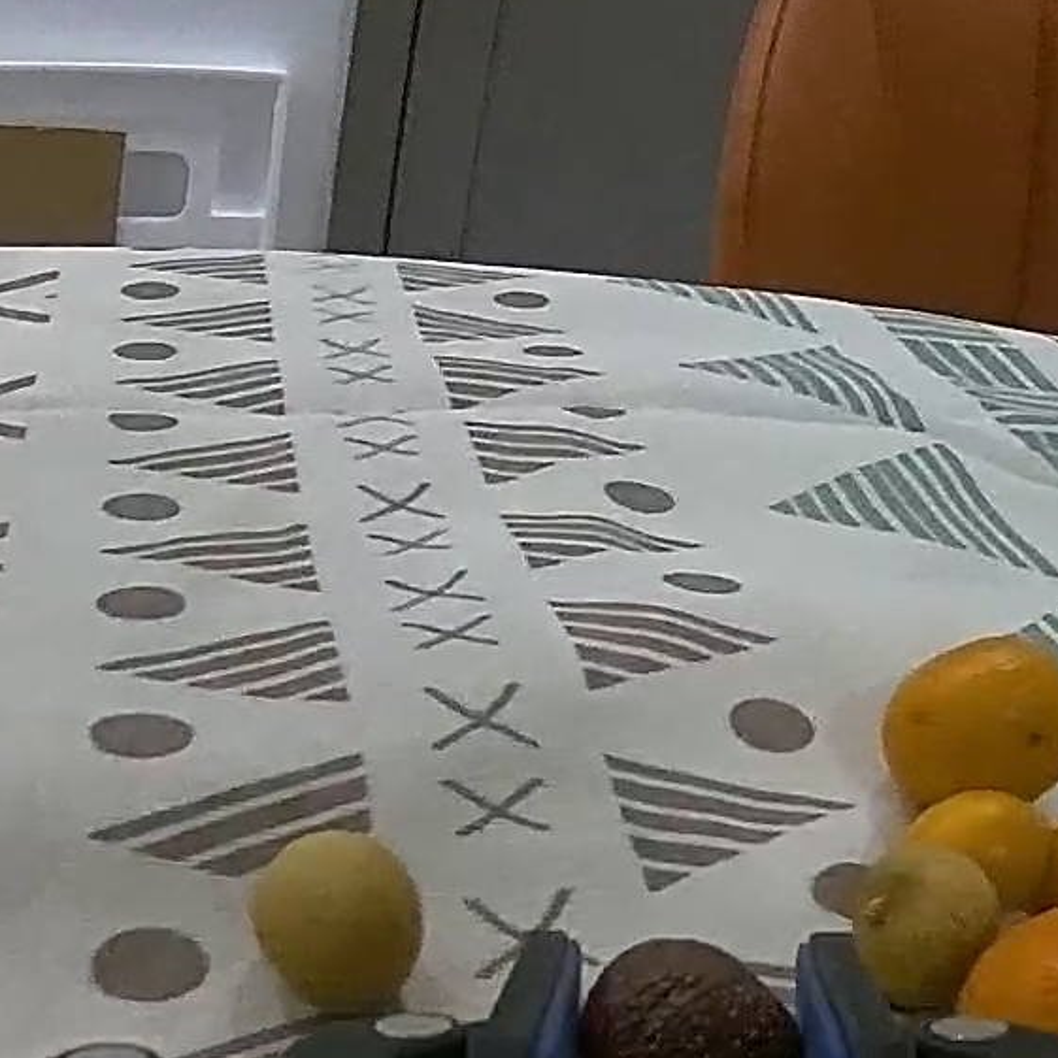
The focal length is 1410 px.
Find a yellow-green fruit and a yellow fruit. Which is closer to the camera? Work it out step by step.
Yellow-green fruit: at (336, 919), depth ≈ 19.8 cm
Yellow fruit: at (987, 713), depth ≈ 25.9 cm
Depths: 19.8 < 25.9
Closer to the camera: yellow-green fruit
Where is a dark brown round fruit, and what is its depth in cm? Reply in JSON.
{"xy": [693, 1055], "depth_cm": 12.4}
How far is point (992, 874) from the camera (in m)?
0.240
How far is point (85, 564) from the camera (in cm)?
28.2
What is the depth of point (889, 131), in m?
0.710
